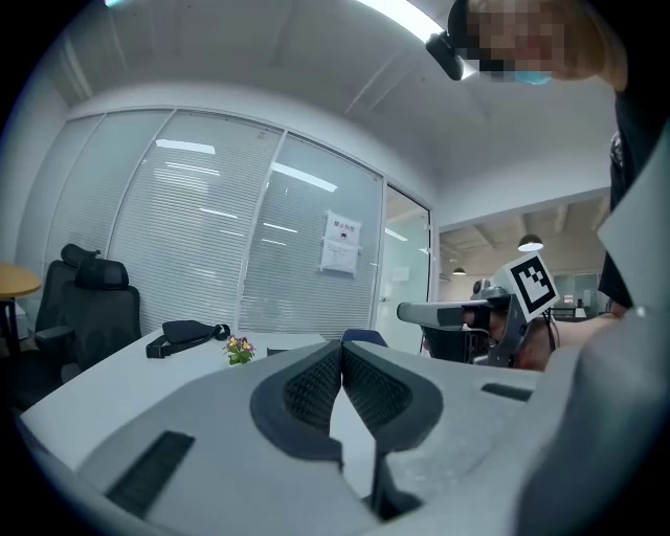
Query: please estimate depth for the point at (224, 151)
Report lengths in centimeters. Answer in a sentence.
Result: I'd say 87.5 cm.
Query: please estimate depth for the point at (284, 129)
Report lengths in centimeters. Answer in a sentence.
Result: I'd say 106.7 cm.
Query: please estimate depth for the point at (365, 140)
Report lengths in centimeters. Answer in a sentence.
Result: I'd say 148.4 cm.
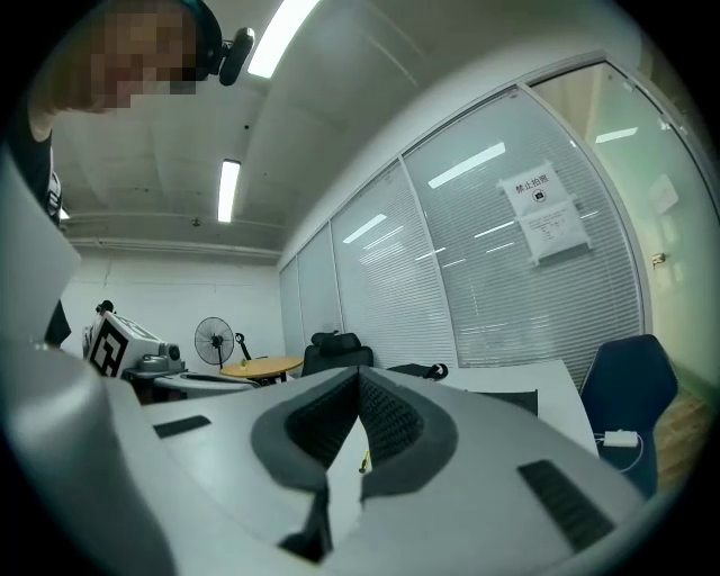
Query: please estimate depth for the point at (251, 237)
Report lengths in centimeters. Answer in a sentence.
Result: I'd say 323.0 cm.
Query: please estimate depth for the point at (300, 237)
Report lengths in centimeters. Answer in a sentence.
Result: I'd say 259.4 cm.
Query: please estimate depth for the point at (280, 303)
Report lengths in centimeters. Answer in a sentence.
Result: I'd say 339.2 cm.
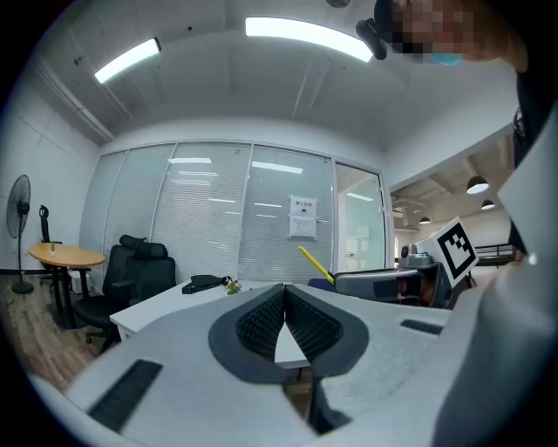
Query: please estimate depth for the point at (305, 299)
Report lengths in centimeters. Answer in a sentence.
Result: I'd say 7.9 cm.
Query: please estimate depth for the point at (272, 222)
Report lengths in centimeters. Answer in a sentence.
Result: I'd say 140.4 cm.
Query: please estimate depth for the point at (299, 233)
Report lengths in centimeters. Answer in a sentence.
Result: I'd say 142.0 cm.
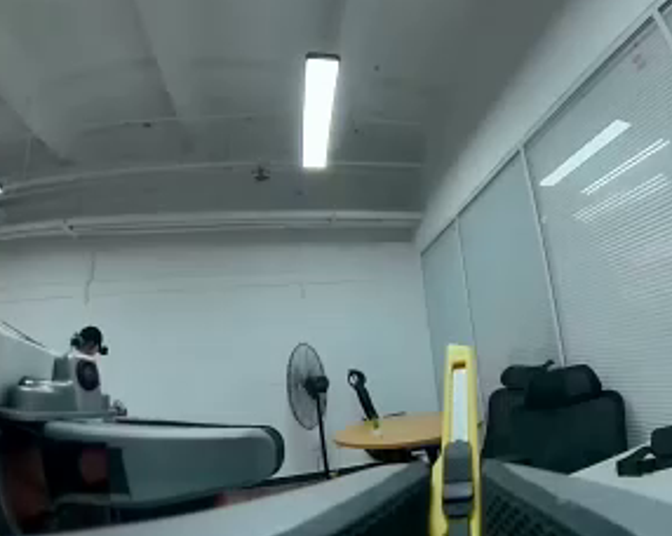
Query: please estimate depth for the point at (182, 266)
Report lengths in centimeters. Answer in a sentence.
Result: I'd say 410.9 cm.
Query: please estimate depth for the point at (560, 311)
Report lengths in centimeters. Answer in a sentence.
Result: I'd say 157.2 cm.
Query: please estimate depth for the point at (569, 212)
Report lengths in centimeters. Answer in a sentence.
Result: I'd say 148.9 cm.
